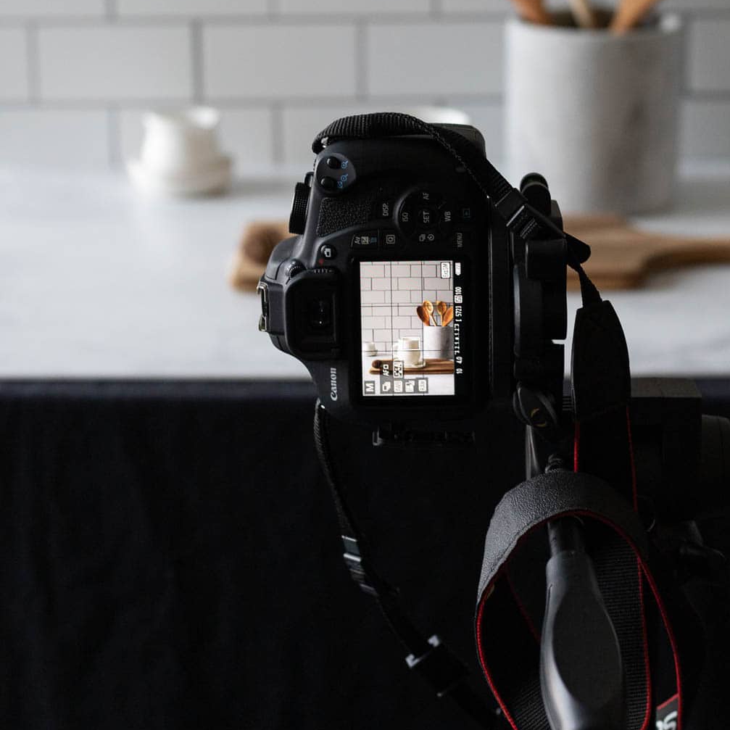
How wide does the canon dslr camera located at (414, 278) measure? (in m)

0.14 metres.

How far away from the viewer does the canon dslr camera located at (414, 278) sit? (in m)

0.90 metres.

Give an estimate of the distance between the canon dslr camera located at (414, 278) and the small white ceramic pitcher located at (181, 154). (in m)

0.63 metres.

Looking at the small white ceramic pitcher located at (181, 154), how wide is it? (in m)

0.08 metres.

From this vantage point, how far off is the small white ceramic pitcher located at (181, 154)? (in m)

1.50 metres.

